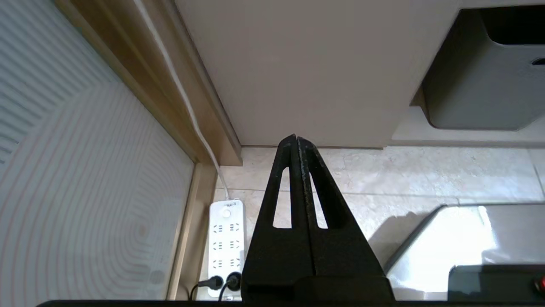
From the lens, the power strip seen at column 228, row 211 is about seventy-four centimetres away.
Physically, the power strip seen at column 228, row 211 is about nineteen centimetres in length.
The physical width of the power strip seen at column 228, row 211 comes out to ten centimetres.
